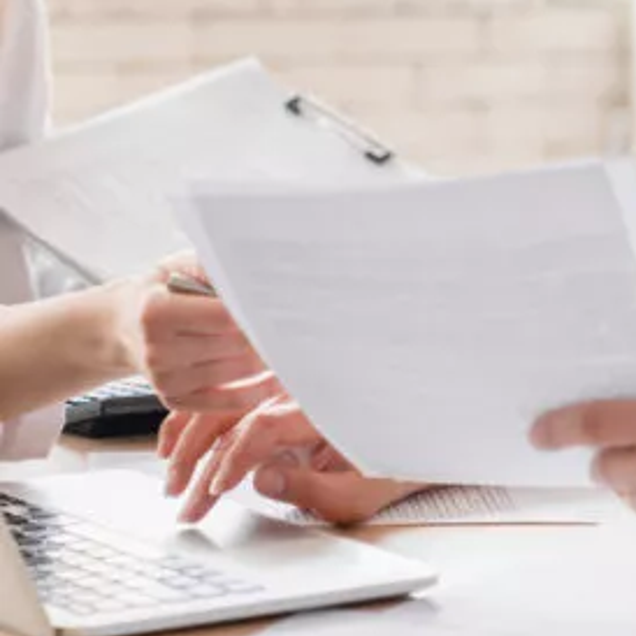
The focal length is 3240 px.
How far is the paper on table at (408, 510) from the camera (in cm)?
163.7
